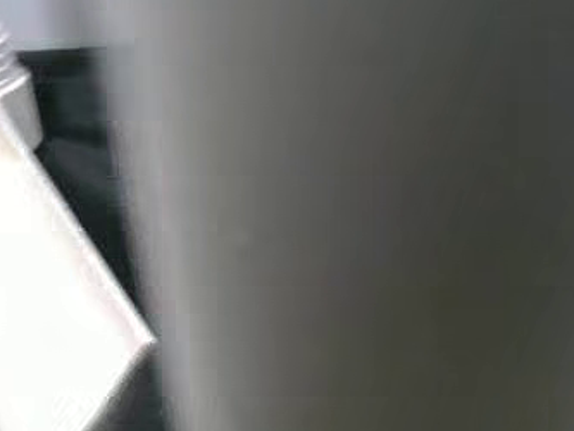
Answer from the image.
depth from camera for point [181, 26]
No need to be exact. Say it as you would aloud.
five centimetres
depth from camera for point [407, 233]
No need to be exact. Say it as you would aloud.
five centimetres
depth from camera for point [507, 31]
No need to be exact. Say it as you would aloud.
four centimetres
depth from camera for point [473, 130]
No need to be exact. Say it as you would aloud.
five centimetres
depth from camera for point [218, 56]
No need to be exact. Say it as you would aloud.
five centimetres
